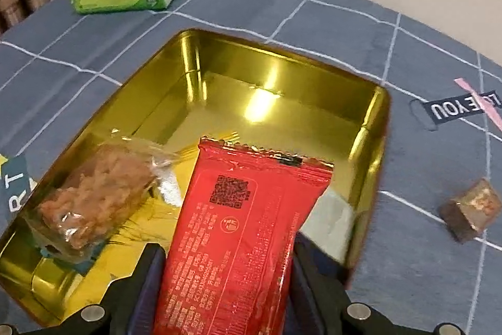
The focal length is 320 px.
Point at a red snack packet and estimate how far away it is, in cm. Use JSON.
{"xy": [219, 319], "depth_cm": 9.8}
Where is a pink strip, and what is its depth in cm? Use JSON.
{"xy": [482, 102], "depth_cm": 26.7}
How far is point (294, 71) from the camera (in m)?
0.240
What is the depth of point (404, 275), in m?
0.181
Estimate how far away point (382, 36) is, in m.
0.324
